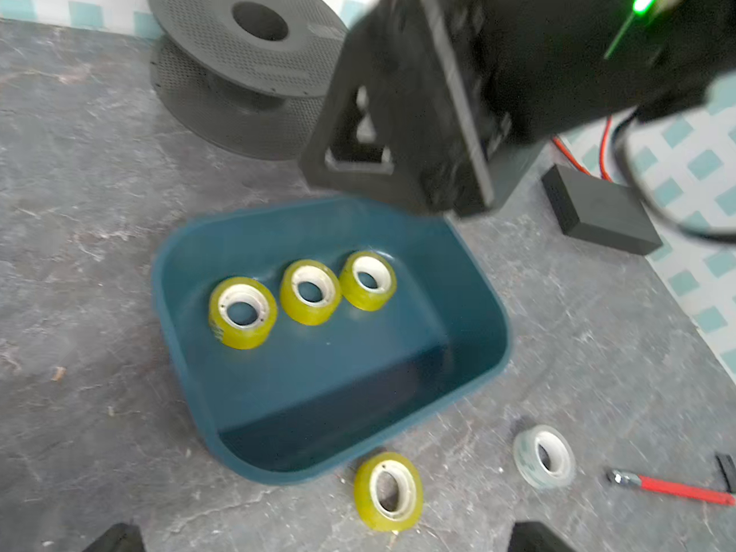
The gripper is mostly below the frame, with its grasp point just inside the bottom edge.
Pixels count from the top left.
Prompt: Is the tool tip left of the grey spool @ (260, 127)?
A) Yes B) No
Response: B) No

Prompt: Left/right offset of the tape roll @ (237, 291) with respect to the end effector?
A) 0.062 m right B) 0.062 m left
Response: B) 0.062 m left

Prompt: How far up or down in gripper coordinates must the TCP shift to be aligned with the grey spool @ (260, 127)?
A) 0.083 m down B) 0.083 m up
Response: B) 0.083 m up

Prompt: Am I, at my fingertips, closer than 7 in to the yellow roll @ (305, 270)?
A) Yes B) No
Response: B) No

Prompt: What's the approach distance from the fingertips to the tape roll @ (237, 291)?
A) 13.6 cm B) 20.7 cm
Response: B) 20.7 cm

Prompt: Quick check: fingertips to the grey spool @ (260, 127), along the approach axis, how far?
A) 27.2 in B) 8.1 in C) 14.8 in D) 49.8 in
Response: C) 14.8 in

